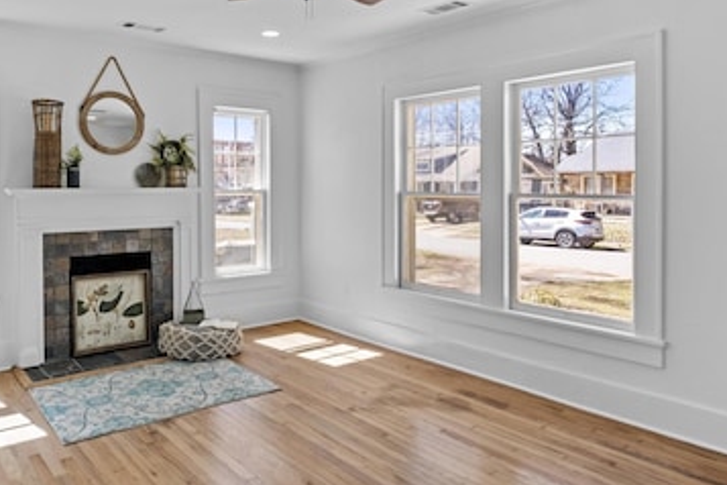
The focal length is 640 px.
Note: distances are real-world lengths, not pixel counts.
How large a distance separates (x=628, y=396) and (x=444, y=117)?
2243mm

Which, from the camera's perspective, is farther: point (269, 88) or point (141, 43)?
point (269, 88)

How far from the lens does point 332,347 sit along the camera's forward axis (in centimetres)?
528

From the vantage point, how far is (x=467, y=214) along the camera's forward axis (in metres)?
4.75

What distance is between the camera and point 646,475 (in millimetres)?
3155

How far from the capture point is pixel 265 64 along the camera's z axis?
573cm

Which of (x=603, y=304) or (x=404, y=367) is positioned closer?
(x=603, y=304)

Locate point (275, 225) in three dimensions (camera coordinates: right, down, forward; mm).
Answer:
(-831, -174, 5965)

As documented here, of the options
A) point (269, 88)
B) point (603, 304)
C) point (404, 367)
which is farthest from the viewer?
point (269, 88)

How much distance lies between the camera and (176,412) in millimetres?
3790

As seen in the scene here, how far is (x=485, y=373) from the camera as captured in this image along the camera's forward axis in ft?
14.9

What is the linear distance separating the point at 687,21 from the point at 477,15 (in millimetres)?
1353

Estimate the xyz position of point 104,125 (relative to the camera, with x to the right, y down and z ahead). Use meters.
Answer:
(-2.03, -0.92, 4.82)

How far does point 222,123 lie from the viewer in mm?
5603

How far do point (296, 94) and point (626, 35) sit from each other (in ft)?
10.6

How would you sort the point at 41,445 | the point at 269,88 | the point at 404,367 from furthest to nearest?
the point at 269,88, the point at 404,367, the point at 41,445

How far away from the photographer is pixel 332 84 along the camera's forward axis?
18.4 ft

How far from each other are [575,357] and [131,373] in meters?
2.92

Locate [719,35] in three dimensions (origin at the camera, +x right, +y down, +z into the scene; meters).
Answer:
(1.78, -1.05, 3.22)

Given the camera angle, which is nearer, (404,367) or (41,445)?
(41,445)

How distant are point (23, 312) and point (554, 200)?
375cm

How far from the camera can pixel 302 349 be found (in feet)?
17.0

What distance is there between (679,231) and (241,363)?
3.01m
